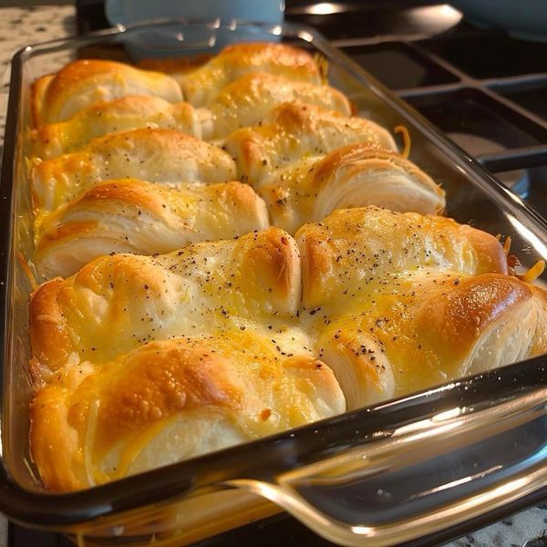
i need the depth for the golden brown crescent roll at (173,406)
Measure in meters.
0.343
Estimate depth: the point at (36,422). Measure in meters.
0.355
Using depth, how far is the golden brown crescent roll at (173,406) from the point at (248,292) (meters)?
0.078
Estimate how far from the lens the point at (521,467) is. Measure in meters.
0.362
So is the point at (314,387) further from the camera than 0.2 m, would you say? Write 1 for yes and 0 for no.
1
